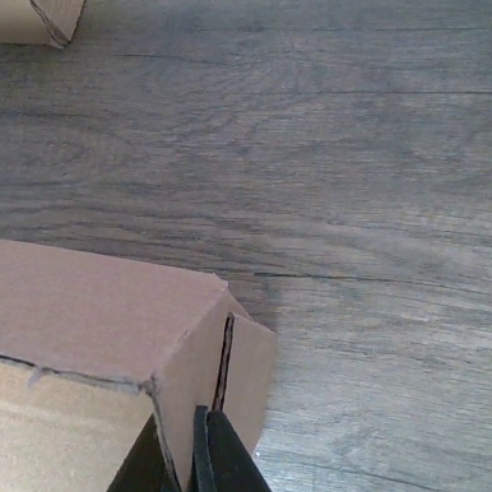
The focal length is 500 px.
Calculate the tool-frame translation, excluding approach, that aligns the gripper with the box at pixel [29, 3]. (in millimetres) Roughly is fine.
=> 96 millimetres to the left / 87 millimetres up
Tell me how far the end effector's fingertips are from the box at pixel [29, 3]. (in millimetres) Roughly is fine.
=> 296 millimetres
